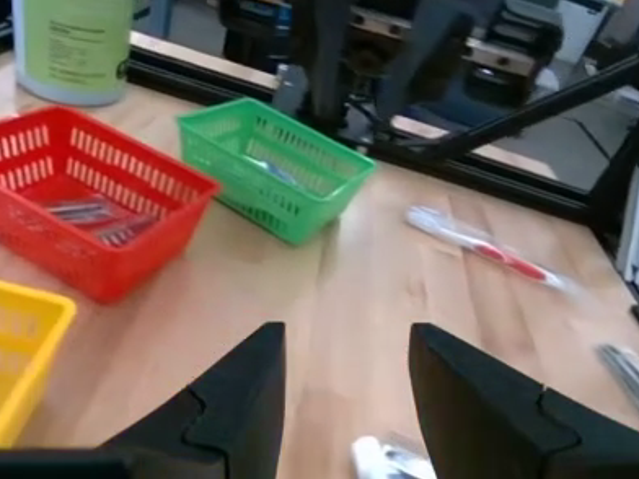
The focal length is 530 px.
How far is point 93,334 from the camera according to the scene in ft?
0.999

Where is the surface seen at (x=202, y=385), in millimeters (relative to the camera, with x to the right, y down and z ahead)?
(-17, 21, 76)

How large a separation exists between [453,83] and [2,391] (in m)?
0.292

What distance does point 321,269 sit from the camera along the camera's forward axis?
42.6cm

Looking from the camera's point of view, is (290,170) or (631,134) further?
(631,134)

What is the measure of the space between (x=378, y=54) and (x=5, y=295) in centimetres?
23.2

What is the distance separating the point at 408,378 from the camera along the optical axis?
0.354 meters

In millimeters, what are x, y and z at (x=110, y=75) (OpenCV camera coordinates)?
(-212, -165, 531)

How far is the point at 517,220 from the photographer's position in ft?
2.035

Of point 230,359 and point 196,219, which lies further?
point 196,219

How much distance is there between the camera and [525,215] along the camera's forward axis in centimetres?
63.8

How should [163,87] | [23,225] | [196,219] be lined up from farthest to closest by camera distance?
[163,87] → [196,219] → [23,225]

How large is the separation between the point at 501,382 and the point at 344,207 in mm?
419

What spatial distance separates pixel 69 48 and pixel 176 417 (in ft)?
1.704

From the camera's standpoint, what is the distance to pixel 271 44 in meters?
0.312

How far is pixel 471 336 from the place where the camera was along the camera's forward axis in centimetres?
41.5

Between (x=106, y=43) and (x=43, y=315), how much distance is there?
357mm

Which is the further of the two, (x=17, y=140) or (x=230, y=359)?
(x=17, y=140)

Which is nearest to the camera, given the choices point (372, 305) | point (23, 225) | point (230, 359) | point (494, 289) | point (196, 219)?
point (230, 359)

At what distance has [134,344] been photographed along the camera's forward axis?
308 mm

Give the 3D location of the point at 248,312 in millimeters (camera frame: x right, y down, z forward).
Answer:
(-49, 50, 361)

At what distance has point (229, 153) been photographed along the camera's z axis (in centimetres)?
42.5

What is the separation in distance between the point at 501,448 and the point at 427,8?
0.242m
